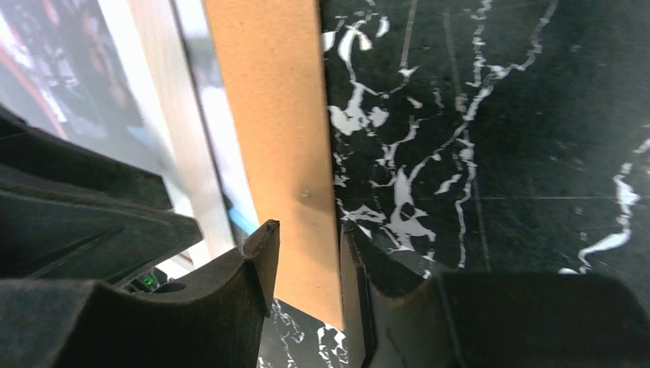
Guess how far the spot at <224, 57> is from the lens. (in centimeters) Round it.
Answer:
about 15 cm
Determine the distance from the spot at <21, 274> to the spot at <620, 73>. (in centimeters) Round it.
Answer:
about 20 cm
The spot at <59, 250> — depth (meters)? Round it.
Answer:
about 0.13 m
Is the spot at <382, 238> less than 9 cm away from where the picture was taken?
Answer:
no
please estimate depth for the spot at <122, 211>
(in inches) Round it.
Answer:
about 5 in
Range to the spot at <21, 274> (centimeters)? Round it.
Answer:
about 12 cm
